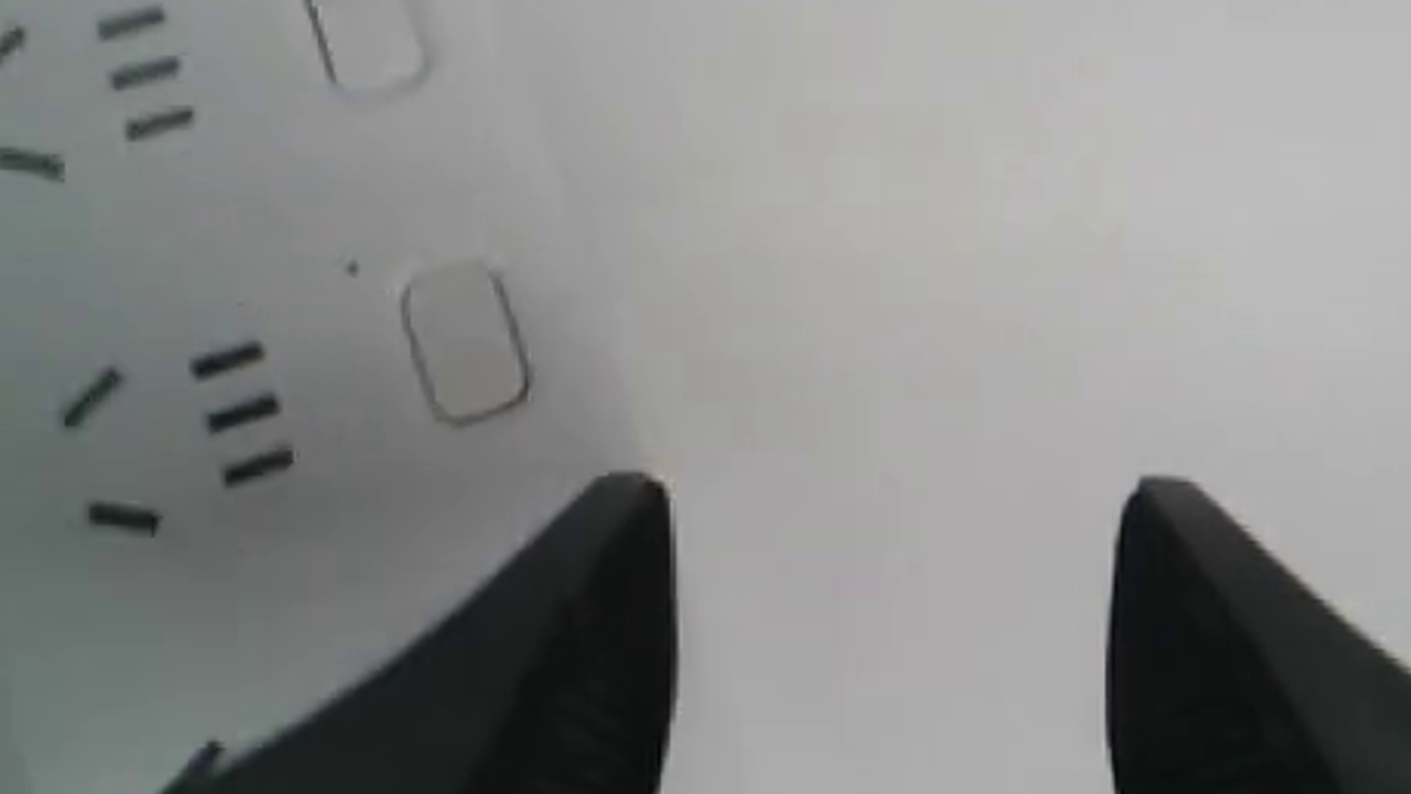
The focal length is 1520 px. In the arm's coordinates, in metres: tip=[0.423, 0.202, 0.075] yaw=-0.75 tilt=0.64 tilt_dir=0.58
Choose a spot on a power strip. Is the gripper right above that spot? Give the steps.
Power strip: pixel (239, 254)
Going straight down, the gripper lands at: (749, 654)
Error right in the picture ≈ -0.067 m
Error up in the picture ≈ 0.046 m
Picture right, in the arm's axes = (cos(yaw), sin(yaw)) = (cos(-0.75), sin(-0.75)) = (0.732, -0.682)
Picture up, in the arm's axes = (-sin(yaw), cos(yaw)) = (0.682, 0.732)
Move = error right * picture right + error up * picture up = -0.067 * (0.732, -0.682) + 0.046 * (0.682, 0.732) = (-0.018, 0.079) m
Target = tip + move = (0.423, 0.202) + (-0.018, 0.079) = (0.405, 0.281) m
Length of the move = sqrt((-0.018)^2 + 0.079^2) = 0.081 m
Lined up (within 0.02 m)? 0.081 >= 0.02, so no
